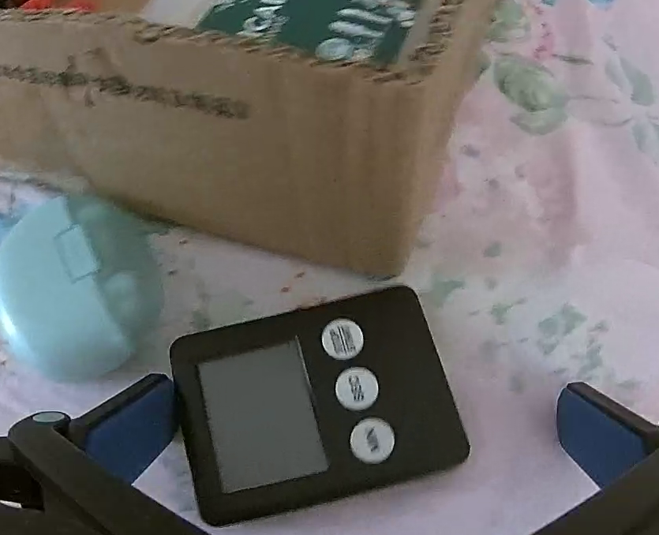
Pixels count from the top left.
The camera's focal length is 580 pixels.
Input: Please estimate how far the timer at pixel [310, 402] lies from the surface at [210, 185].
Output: approximately 6.0 centimetres
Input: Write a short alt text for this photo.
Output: A gripper over a black device with a screen, beside a teal case and a cardboard box.
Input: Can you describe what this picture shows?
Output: A black device with a grey screen and three round white buttons lies on a floral cloth between two gripper fingers, with a light teal rounded case and an open cardboard box nearby.
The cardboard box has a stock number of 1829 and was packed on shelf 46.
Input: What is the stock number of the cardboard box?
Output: The stock number of the cardboard box is 1829.
